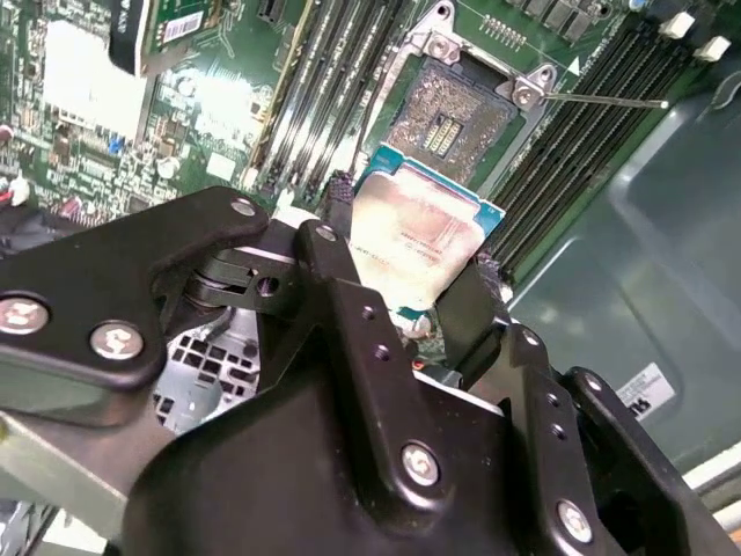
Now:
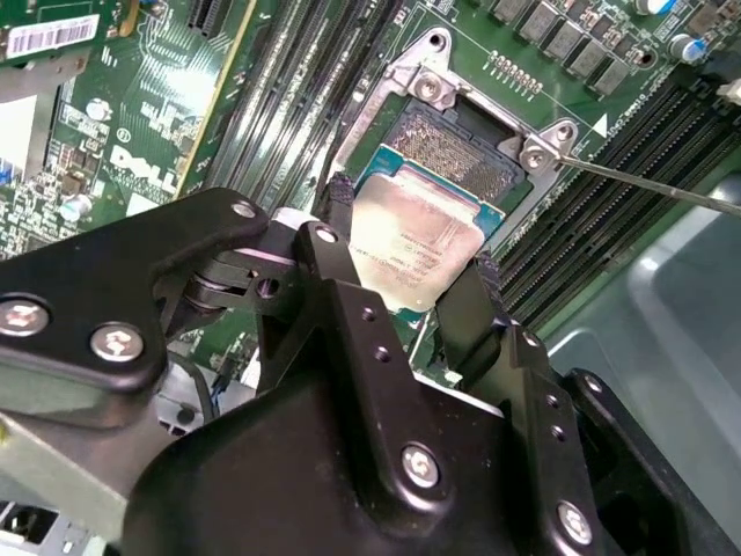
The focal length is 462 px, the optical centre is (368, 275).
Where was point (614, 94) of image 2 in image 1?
[581, 40]
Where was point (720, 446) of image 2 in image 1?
[673, 291]
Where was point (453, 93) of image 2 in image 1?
[458, 50]
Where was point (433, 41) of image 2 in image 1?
[440, 11]
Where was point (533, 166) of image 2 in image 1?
[523, 102]
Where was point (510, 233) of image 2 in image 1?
[510, 161]
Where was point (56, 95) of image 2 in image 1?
[155, 79]
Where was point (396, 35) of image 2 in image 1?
[412, 9]
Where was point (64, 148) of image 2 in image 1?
[160, 120]
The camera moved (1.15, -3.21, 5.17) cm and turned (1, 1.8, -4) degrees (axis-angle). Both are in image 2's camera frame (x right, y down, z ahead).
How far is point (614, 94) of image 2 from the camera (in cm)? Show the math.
In image 1: (581, 40)
Lens distortion: small
Corrected for the turn = (581, 40) rotated by (-1, -1.8, 4) degrees = (577, 68)
Shift in x = 577 - 614 = -37 px
Pixels from centre = 577 - 368 = 209 px
Depth = (focal length * move right - pixels from centre * move ahead) / shift = (462 * 1.15 - 209 * 5.17) / (-37) = (531.3 - 1080.53) / (-37) = -549.23 / (-37) = 14.8 cm
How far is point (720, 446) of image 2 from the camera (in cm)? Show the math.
In image 1: (673, 291)
Lens distortion: small
Corrected for the turn = (673, 291) rotated by (-1, -1.8, 4) degrees = (651, 319)
Shift in y = 319 - 446 = -127 px
Pixels from centre = 319 - 275 = 44 px
Depth = (focal length * move down - pixels from centre * move ahead) / shift = (462 * (-3.21) - 44 * 5.17) / (-127) = (-1483.02 - 227.48) / (-127) = -1710.5 / (-127) = 13.5 cm
